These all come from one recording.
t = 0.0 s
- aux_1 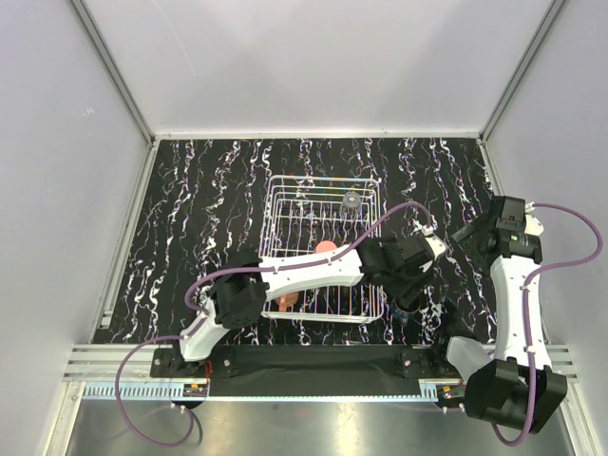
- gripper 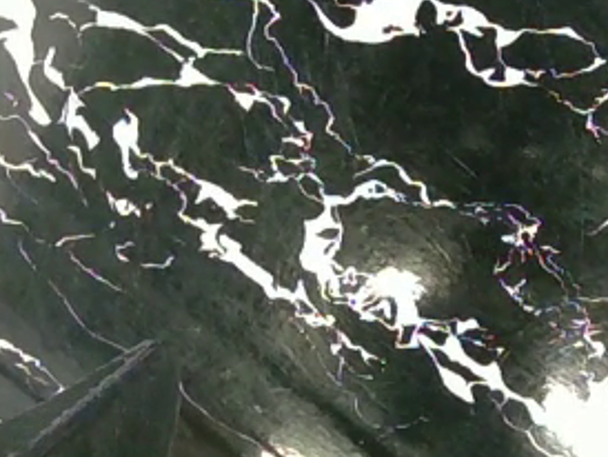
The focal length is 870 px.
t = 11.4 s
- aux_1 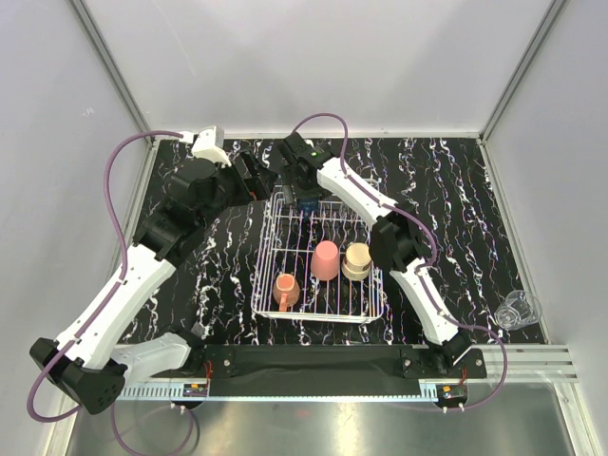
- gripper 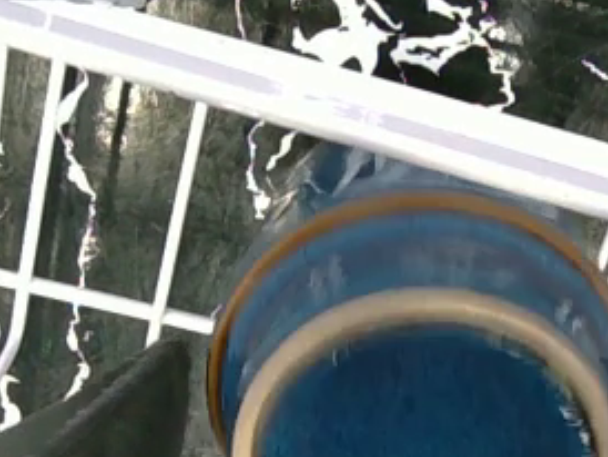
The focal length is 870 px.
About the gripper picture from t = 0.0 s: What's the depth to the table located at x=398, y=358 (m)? Approximately 0.306 m.
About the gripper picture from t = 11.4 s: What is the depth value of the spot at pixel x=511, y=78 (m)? Approximately 0.195 m.
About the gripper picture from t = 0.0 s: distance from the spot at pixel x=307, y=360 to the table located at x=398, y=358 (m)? Approximately 0.034 m.
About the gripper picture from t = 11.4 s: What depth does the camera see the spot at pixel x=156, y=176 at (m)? Approximately 0.213 m.
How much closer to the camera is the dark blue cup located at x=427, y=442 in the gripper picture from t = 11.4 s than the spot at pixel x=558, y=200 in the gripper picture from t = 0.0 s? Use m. 0.164 m.
